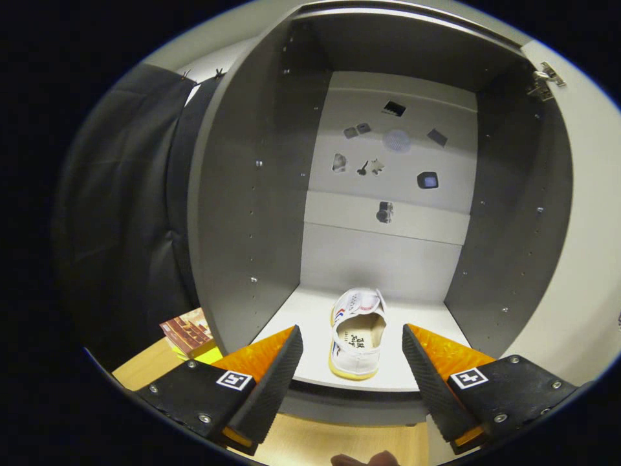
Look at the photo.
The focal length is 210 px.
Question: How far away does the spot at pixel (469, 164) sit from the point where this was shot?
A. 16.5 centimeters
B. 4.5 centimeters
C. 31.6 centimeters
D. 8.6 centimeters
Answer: C

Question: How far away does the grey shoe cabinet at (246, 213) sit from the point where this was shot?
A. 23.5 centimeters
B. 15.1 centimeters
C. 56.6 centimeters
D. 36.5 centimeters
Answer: A

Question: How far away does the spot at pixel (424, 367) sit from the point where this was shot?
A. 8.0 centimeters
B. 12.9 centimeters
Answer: A

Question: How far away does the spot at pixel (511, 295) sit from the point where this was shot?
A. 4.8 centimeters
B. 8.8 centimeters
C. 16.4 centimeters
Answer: C

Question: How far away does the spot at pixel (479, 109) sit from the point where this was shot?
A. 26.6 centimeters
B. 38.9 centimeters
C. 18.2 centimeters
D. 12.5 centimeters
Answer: A

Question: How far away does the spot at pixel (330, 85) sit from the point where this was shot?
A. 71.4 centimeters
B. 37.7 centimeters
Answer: B

